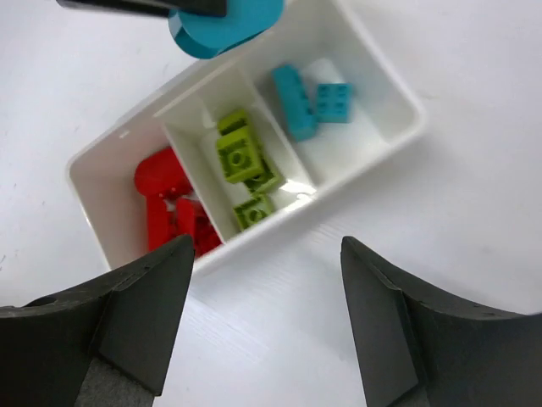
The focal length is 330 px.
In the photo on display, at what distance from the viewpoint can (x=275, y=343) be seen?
32.0cm

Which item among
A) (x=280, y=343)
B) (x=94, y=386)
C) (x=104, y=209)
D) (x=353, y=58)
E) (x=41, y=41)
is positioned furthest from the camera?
(x=41, y=41)

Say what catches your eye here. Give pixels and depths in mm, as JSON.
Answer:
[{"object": "red bricks", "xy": [164, 199], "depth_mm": 329}, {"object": "tray", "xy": [360, 165], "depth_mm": 226}, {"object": "lime bricks", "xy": [240, 157], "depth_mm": 298}]

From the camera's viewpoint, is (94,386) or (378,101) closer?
(94,386)

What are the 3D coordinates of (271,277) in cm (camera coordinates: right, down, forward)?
(-0.7, 7.5, 32.7)

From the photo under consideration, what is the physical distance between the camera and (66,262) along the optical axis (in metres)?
0.39

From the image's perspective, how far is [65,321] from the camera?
62 mm

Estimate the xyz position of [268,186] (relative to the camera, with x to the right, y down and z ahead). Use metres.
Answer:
(-0.010, -0.013, 0.310)

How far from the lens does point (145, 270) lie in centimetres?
10.2

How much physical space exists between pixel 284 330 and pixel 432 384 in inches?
10.60

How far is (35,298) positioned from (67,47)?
30.9cm

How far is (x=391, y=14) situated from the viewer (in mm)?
322

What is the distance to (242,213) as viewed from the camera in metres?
0.32

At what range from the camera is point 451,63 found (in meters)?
0.30

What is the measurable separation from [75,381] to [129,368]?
2.2cm

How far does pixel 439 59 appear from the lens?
308mm

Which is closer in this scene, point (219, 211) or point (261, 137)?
point (219, 211)

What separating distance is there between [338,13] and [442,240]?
20.7 cm
